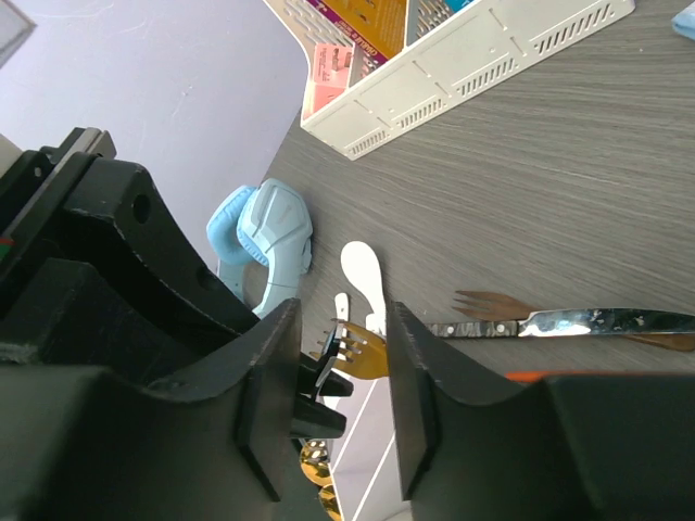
Tell me how far into the scene the spot at pixel x=644, y=406 sits, measured from the camera. Use a full sentence. Seen from the camera, the spot at pixel x=644, y=406 lies at a depth of 3.3 cm.
Tell me how far into the scene the spot at pixel x=498, y=245 sits, measured from the camera. Use a full sentence. Seen from the camera, the spot at pixel x=498, y=245 lies at a depth of 35.3 cm.
Tell me how far into the scene the spot at pixel x=274, y=296 sits, measured from the camera. Use a full sentence. Seen from the camera, the spot at pixel x=274, y=296 lies at a depth of 51.3 cm.
Tell me how far into the scene the spot at pixel x=301, y=426 sits, measured from the camera. Use a full sentence. Seen from the camera, the spot at pixel x=301, y=426 lies at a depth of 15.3 cm.
